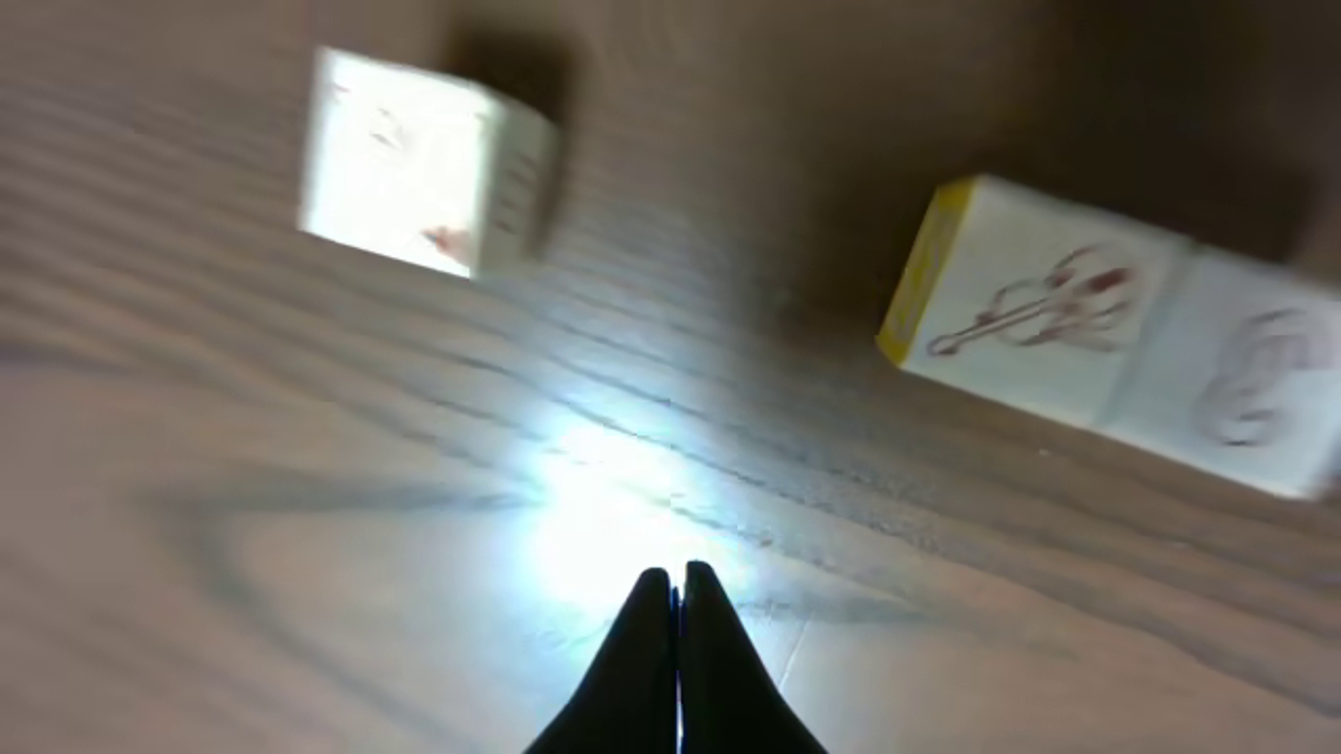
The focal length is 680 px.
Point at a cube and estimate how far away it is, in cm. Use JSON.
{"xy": [1226, 405], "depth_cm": 9.8}
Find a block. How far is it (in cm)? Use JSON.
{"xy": [430, 153], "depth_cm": 11.3}
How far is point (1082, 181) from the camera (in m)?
0.12
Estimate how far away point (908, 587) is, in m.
0.14
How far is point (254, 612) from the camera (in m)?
0.18
